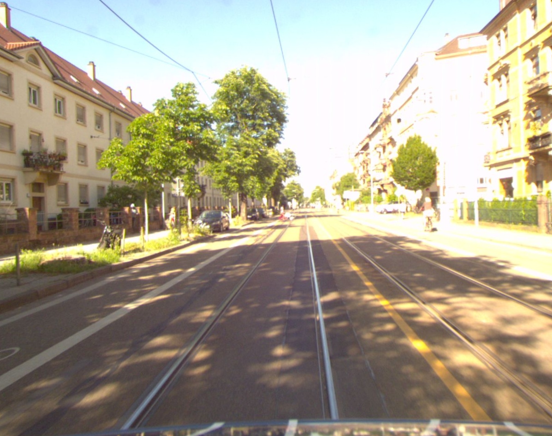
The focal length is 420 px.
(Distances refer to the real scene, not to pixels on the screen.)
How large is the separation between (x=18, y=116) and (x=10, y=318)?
21.3 metres

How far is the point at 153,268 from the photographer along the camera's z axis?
1246 cm

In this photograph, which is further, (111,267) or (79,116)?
(79,116)

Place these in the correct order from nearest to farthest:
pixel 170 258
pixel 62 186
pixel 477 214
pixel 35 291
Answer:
pixel 35 291
pixel 170 258
pixel 477 214
pixel 62 186

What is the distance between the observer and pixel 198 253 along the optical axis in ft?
52.7

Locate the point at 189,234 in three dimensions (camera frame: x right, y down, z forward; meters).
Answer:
(-4.32, 0.84, 21.55)

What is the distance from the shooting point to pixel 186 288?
9.03 m

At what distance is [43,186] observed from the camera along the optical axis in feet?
88.4

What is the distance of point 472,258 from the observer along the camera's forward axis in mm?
11451

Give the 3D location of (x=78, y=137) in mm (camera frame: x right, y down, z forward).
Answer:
(-14189, -5865, 30932)

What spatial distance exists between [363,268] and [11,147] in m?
22.5

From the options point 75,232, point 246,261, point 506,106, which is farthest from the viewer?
point 506,106

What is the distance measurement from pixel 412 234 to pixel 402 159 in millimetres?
29380

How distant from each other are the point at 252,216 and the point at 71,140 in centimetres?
2169

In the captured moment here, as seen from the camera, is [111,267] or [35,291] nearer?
[35,291]

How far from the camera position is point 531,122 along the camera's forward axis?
2808 centimetres

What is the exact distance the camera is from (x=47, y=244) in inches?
671

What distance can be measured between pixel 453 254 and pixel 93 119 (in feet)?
97.7

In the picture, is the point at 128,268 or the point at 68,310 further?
the point at 128,268

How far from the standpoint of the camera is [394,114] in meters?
70.7

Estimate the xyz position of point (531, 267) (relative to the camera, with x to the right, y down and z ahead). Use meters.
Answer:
(6.09, 1.16, 9.71)

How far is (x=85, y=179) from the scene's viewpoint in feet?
105

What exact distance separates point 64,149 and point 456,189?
141 ft
